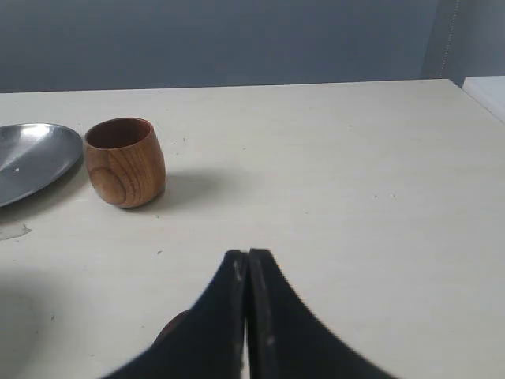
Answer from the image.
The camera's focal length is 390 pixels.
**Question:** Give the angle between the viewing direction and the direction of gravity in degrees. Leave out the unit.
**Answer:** 52

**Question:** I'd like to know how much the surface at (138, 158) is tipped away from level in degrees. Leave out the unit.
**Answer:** 79

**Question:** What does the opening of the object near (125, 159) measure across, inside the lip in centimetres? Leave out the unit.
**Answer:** 6.1

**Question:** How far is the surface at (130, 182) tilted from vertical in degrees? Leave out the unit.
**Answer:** 2

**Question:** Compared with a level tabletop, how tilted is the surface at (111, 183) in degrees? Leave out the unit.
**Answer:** 89

